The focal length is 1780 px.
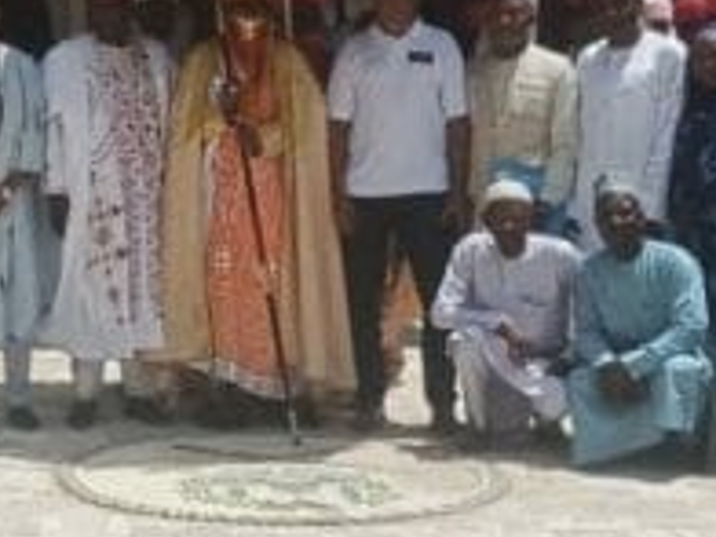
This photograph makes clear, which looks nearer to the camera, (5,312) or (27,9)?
(5,312)

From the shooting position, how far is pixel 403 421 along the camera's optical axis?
22.5 ft

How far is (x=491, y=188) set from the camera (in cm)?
622

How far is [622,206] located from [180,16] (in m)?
2.04

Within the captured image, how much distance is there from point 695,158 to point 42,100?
7.53ft

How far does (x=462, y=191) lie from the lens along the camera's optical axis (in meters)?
6.47

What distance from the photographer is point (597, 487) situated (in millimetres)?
5798

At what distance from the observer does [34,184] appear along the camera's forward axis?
6511mm

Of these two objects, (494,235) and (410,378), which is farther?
(410,378)

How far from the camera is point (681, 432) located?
5.97 metres

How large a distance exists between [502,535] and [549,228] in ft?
5.27

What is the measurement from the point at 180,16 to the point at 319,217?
1.14 m

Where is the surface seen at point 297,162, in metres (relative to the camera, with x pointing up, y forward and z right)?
(0.38, 6.43, -0.22)

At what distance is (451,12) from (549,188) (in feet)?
15.2

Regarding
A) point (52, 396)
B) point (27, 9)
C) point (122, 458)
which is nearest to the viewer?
point (122, 458)

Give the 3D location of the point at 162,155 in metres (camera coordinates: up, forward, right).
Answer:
(0.41, 6.45, -0.71)

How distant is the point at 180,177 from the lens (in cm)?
640

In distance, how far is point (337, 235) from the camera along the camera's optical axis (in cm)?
653

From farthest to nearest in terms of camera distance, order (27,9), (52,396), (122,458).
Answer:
(27,9) > (52,396) > (122,458)

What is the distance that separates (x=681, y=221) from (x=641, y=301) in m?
0.37

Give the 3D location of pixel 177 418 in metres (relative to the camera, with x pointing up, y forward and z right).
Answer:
(-0.56, 6.69, -0.68)

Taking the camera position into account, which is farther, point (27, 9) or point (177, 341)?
point (27, 9)

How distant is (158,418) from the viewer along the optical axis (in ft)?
22.0
